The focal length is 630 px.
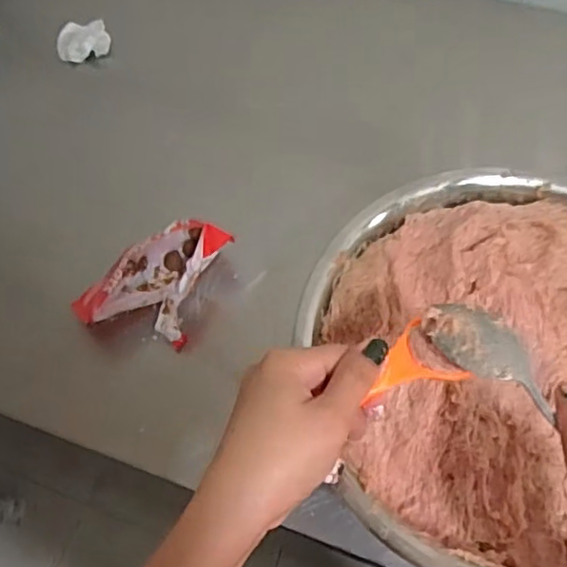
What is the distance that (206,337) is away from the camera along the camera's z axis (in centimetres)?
55.0

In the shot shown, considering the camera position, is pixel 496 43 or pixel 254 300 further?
pixel 496 43

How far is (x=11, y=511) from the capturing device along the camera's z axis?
1.194 metres

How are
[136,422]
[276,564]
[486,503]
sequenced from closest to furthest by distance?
1. [486,503]
2. [136,422]
3. [276,564]

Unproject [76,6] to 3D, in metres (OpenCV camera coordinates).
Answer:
(-0.234, -0.314, 0.720)

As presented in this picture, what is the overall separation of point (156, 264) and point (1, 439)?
2.980 ft

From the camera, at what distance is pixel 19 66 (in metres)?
0.691

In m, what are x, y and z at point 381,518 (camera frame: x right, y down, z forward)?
(0.058, 0.140, 0.367)

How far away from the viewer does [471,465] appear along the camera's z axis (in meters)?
0.402

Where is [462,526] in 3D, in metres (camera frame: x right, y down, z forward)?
(0.114, 0.155, 0.393)

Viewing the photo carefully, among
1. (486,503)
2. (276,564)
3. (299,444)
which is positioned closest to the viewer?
(299,444)

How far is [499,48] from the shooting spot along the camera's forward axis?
70.0cm

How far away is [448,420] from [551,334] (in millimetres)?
99

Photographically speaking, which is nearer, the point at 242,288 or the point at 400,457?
the point at 400,457

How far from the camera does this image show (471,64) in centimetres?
69.6

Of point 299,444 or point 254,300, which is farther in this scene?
point 254,300

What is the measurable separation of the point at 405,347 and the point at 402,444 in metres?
0.110

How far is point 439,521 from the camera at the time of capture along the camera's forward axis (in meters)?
0.396

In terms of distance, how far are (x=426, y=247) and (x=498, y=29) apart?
378 mm

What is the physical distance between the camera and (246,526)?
27.0cm

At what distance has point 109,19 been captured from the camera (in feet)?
2.351

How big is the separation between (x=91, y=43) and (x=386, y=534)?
57.2 centimetres

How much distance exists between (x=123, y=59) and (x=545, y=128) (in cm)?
46.2
